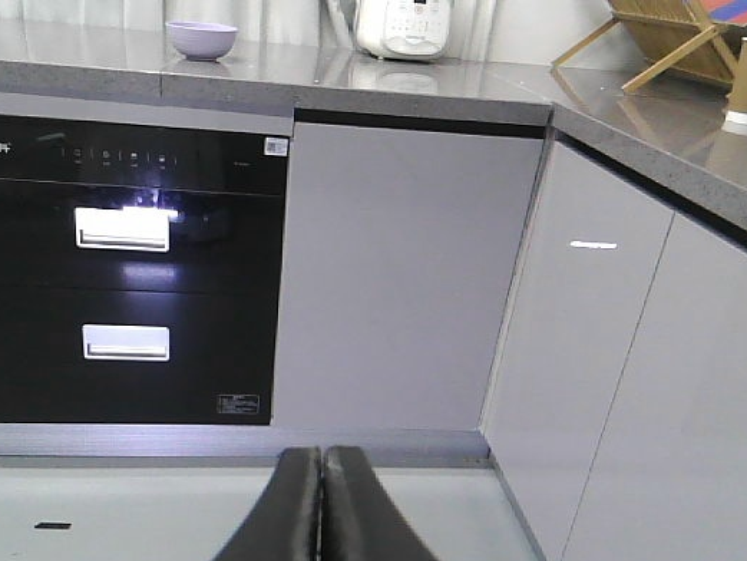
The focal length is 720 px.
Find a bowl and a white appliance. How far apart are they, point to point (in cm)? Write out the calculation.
Bowl: pixel (197, 39), depth ≈ 130.7 cm
White appliance: pixel (403, 29), depth ≈ 160.2 cm
Offset in the image plane ≈ 42.9 cm
Depth offset = 160.2 − 130.7 = 29.5 cm
Distance = √(offset in the image plane² + depth offset²) = √(42.9² + 29.5²) = 52.1 cm
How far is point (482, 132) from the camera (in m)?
1.295
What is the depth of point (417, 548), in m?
0.087
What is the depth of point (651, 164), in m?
0.987
